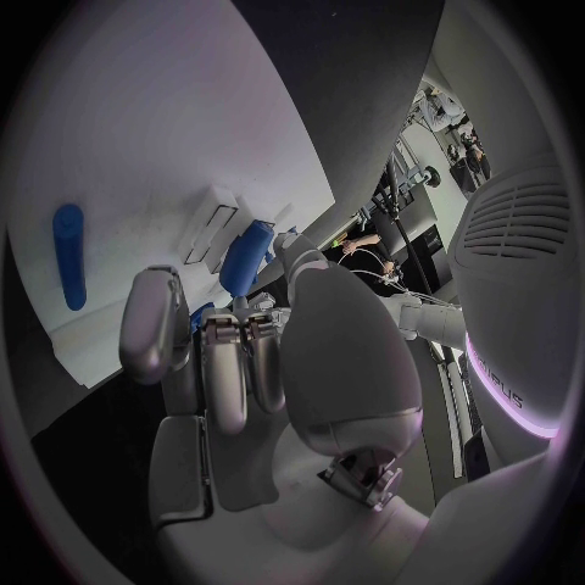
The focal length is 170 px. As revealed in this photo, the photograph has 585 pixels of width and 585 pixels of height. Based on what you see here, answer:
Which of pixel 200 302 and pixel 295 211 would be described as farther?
pixel 200 302

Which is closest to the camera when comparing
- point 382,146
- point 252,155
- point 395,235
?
point 252,155

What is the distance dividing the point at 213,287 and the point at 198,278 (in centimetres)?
6.6

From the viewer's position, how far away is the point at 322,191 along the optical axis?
8.69 inches

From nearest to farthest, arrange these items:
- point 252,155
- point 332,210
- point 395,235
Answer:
point 252,155 < point 332,210 < point 395,235

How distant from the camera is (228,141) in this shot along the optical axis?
0.071m

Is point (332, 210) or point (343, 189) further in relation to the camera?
point (332, 210)

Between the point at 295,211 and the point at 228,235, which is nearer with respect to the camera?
the point at 228,235

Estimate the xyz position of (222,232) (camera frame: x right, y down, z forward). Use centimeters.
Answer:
(-5.1, -3.7, 11.8)

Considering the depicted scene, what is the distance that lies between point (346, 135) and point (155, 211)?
0.178 m

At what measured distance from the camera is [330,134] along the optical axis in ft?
0.398

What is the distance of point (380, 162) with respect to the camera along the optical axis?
0.266 metres

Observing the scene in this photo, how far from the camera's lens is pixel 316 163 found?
0.144 meters

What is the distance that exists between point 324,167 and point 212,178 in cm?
13.9

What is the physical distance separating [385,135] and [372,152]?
0.114ft

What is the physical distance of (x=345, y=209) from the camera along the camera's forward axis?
1.484 ft

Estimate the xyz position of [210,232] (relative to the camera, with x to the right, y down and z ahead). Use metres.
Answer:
(-0.056, -0.035, 0.107)

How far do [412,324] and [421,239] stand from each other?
8.631 feet

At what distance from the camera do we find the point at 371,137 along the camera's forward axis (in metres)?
0.161

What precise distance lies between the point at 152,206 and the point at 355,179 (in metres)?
0.326

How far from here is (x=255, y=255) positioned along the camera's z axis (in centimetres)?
13.9

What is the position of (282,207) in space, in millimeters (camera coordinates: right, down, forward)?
(-7, -80, 183)

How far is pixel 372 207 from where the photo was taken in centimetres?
117.8
